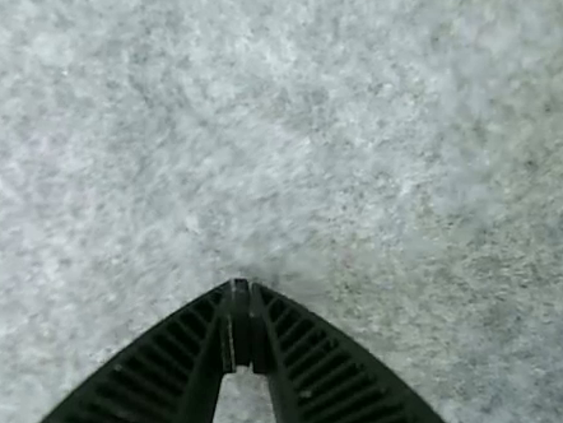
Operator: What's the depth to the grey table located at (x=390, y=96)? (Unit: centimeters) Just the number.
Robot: 11.4
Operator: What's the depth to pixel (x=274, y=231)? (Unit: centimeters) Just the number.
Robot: 12.2
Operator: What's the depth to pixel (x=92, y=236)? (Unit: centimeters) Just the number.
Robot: 12.1
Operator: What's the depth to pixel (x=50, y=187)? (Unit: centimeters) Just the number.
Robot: 11.8
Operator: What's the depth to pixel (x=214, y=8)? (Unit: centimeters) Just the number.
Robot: 10.8
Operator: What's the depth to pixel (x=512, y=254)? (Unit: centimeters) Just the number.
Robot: 12.6
